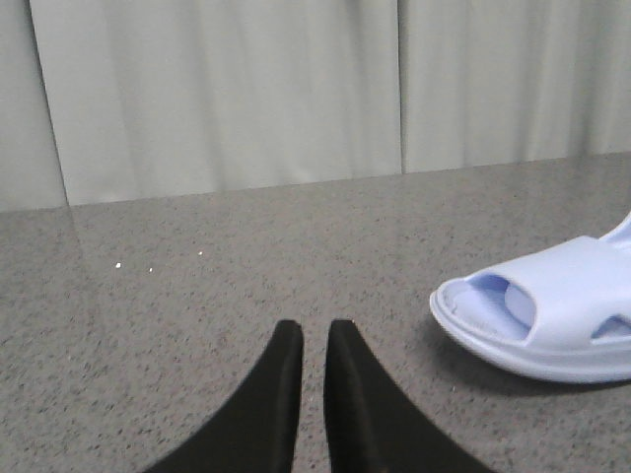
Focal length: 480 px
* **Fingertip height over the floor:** 0.124 m.
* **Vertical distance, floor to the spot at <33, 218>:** 0.000 m.
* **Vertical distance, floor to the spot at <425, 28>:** 0.185 m.
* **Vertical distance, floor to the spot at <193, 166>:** 0.035 m.
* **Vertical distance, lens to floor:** 0.198 m.
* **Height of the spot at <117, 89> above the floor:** 0.134 m.
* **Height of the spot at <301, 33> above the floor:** 0.186 m.
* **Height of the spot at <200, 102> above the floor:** 0.112 m.
